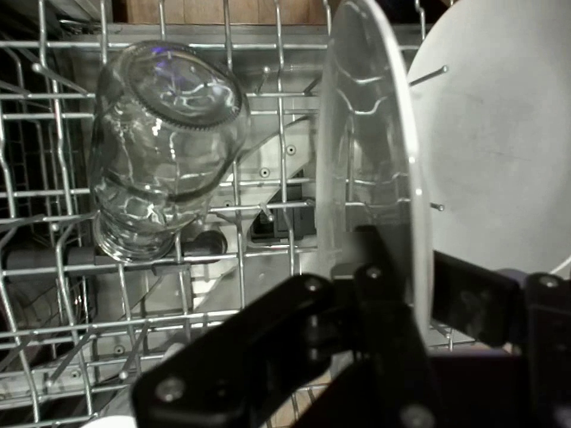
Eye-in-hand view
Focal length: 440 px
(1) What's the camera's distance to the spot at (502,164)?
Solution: 28.4 cm
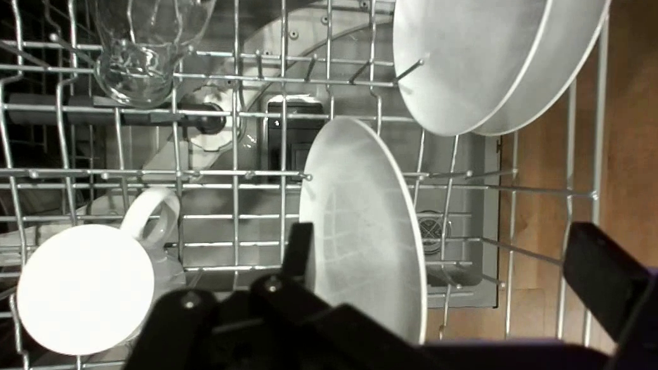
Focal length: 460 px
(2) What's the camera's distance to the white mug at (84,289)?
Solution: 30.5 cm
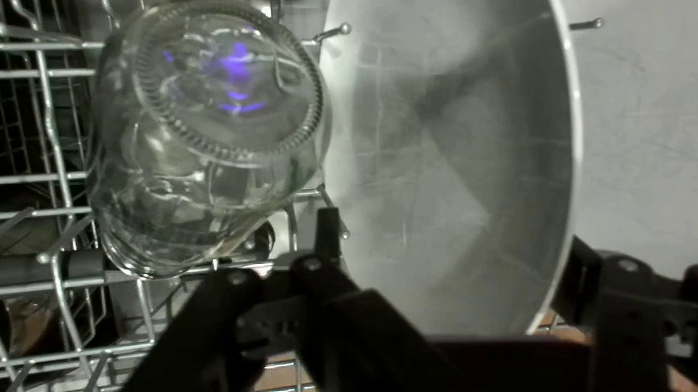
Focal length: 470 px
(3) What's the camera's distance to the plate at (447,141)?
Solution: 19.7 cm
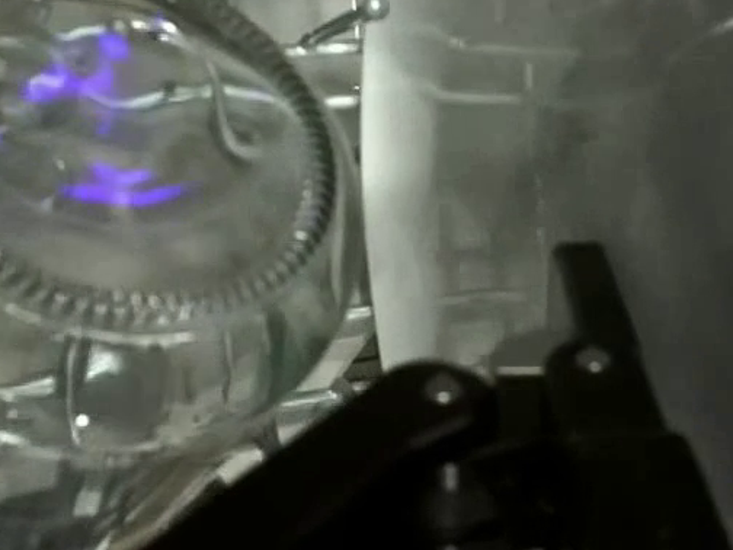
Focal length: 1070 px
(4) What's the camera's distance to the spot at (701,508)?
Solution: 9.3 cm
